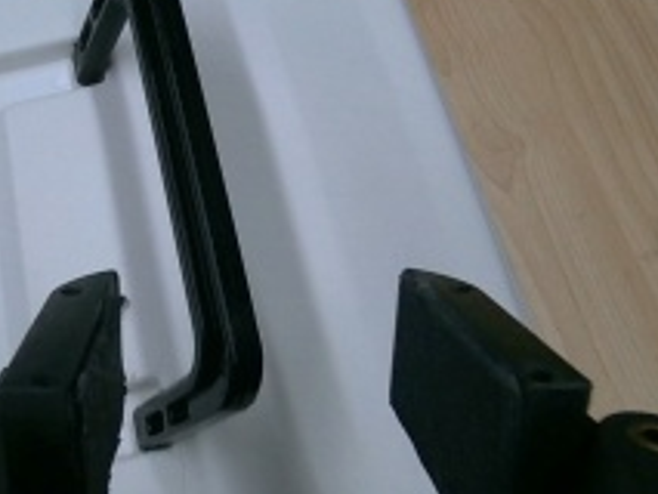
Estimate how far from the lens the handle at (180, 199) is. It's roughly 12.8cm from the lens.
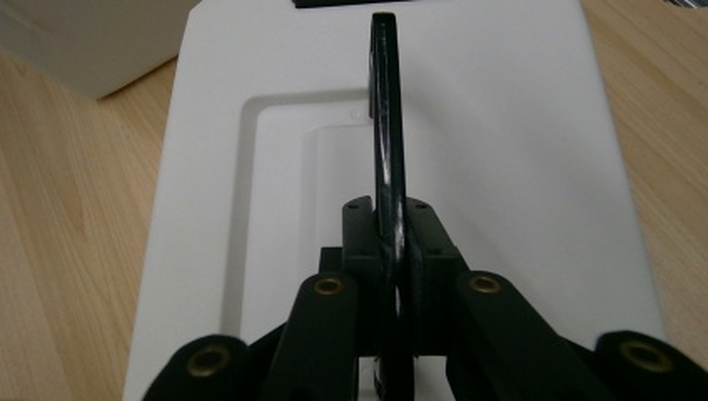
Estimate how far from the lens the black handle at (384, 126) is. It's roughly 9.4cm from the lens.
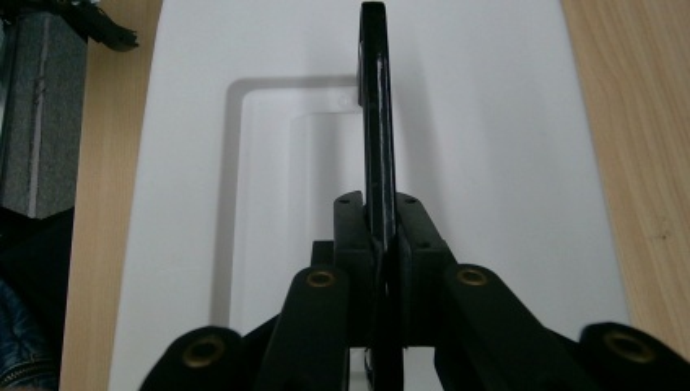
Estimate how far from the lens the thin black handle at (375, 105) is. It's roughly 9.6cm from the lens.
